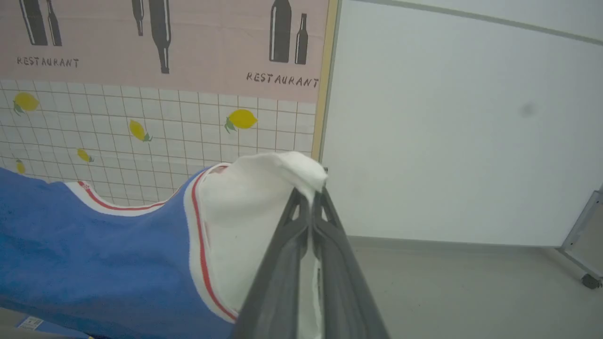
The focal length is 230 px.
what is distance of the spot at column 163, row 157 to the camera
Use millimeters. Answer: 580 millimeters
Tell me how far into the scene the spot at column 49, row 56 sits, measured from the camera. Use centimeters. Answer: 48.6 centimeters
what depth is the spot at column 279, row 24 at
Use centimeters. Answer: 46.0 centimeters
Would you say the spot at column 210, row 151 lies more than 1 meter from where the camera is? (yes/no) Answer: No
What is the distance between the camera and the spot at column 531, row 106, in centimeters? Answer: 65.7 centimeters
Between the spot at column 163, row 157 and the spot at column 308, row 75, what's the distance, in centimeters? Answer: 41.3 centimeters
